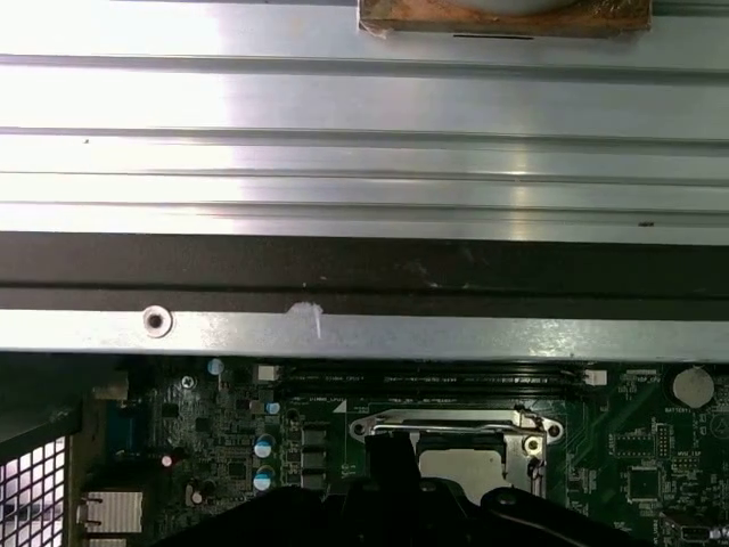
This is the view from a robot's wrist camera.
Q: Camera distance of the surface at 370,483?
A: I'd estimate 114 mm.
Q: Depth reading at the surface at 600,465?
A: That's 218 mm.
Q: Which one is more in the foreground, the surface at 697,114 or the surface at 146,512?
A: The surface at 146,512.
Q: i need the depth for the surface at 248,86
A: Looks like 244 mm.
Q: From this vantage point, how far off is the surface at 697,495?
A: It's about 218 mm away.
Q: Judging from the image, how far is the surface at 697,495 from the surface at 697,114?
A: Around 202 mm.
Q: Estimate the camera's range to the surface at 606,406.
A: Its depth is about 219 mm.
